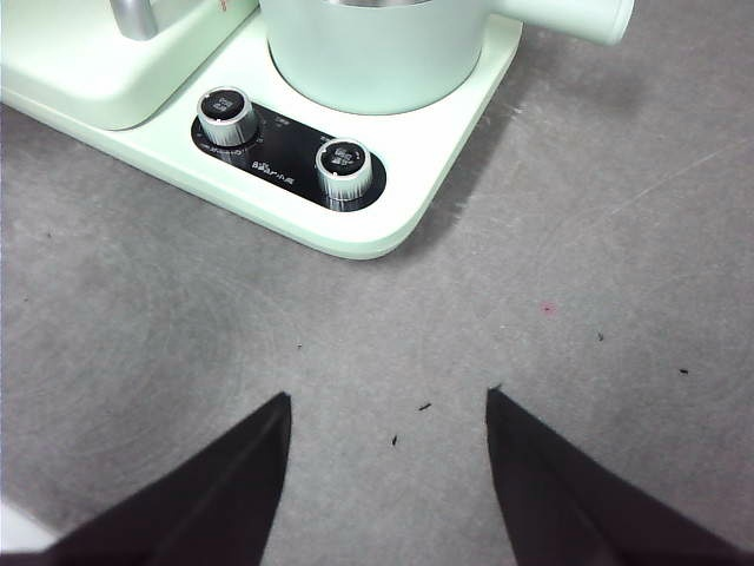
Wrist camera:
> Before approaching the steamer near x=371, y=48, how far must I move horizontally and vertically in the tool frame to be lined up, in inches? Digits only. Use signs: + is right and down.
(-0.4, -3.4)
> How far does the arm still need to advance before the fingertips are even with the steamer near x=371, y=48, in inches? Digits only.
9.2
